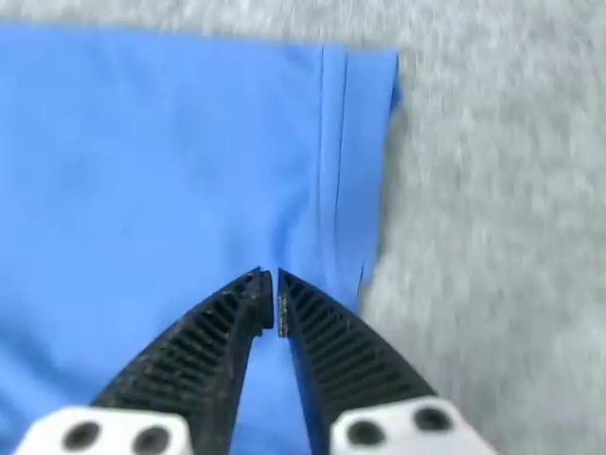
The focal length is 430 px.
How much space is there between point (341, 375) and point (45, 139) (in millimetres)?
148

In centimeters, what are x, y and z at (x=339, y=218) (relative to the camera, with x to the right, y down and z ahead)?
(1.7, -0.1, 16.9)

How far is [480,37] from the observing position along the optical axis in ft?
0.54

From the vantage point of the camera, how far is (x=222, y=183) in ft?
0.56

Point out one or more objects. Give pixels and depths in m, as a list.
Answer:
- blue shirt [143, 161]: 0.168 m

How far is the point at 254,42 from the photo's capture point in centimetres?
16.3

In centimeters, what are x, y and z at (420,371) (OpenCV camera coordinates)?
(5.6, 6.7, 19.6)

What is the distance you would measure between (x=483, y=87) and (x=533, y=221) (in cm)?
5.9

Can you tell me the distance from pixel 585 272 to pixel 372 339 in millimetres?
138

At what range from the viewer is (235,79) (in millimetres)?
165

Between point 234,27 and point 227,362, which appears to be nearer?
point 227,362

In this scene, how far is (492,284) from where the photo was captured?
0.19m

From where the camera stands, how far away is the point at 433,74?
167 mm

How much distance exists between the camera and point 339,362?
94 millimetres

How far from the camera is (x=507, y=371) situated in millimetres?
196

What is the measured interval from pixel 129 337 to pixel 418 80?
157mm

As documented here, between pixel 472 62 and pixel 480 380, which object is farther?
pixel 480 380
